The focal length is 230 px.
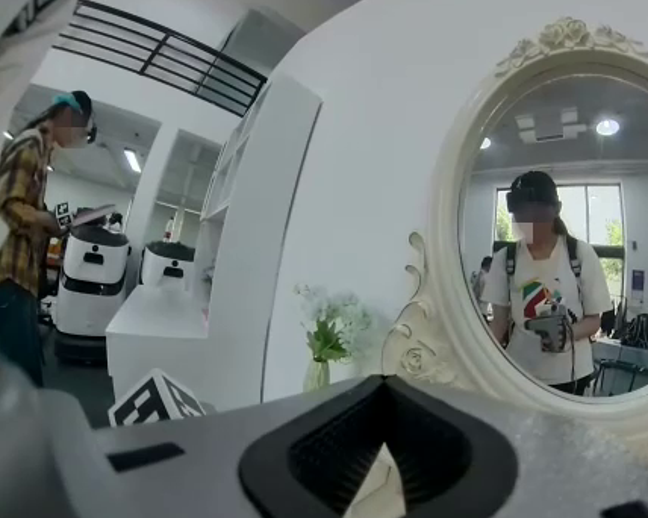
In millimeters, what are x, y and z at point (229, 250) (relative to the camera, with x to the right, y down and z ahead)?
(-361, -32, 879)

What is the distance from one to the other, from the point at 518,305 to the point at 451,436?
0.31 meters

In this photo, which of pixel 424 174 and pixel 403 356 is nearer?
pixel 403 356

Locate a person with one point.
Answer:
(24, 230)

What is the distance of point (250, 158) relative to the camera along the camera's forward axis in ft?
2.92

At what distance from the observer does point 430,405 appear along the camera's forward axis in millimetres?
69

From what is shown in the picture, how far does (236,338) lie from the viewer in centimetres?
90.2

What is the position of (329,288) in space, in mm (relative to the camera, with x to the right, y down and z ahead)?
(13, 82, 639)

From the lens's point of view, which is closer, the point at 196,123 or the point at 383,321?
the point at 383,321

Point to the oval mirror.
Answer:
(586, 230)

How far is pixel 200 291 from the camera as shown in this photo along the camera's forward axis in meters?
1.39

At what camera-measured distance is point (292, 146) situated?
38.61 inches

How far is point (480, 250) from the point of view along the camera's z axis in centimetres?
31.4

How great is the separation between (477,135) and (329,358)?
0.53 meters

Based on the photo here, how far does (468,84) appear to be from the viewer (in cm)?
35.3

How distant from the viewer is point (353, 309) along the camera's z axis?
424 mm

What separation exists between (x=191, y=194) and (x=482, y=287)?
4074 mm

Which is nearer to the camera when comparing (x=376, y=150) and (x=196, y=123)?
(x=376, y=150)

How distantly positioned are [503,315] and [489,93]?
40.7 centimetres
